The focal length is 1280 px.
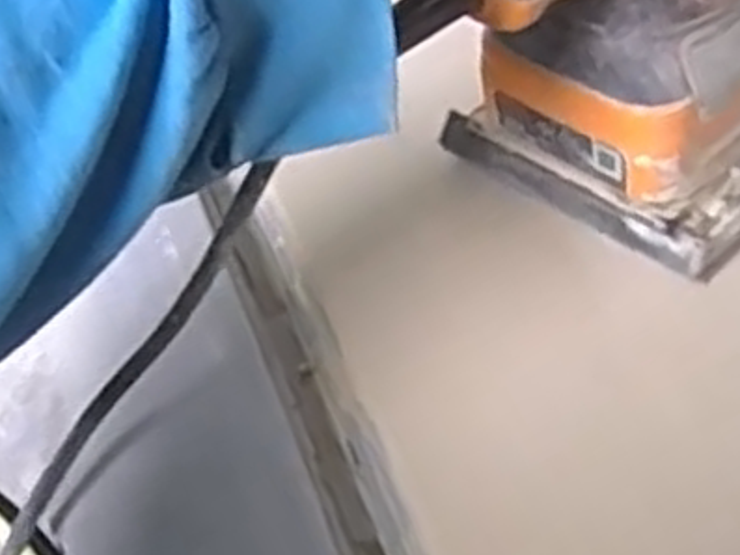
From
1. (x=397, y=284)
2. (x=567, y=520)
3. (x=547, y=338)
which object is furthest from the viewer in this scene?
(x=397, y=284)

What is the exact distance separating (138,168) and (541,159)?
6.55 inches

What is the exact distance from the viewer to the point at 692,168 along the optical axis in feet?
1.29

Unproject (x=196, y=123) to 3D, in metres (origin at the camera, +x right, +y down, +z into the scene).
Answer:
(-0.039, -0.035, 0.297)

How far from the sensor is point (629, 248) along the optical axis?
41.1cm

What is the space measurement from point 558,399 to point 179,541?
4.62 inches

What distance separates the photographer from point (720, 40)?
1.251 ft

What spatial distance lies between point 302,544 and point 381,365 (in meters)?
0.07

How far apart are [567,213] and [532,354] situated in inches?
2.34

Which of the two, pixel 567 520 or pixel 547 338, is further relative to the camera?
pixel 547 338

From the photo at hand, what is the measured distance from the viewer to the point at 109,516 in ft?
1.35

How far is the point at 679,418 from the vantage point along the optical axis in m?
0.36

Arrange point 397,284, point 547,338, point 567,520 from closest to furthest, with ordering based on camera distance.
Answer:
point 567,520 → point 547,338 → point 397,284

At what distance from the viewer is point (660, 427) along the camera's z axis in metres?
0.36

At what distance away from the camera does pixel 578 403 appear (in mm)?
375

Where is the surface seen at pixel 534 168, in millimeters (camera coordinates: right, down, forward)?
(56, -37, 430)

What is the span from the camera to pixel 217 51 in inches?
11.18

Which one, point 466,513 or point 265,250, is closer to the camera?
point 466,513

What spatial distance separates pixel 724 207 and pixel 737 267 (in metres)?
0.02

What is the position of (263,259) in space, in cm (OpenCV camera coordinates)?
(-3.8, -0.7, 46.6)

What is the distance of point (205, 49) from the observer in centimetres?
28.2

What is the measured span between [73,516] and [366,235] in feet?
0.43

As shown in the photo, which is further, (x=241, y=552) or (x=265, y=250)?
(x=265, y=250)
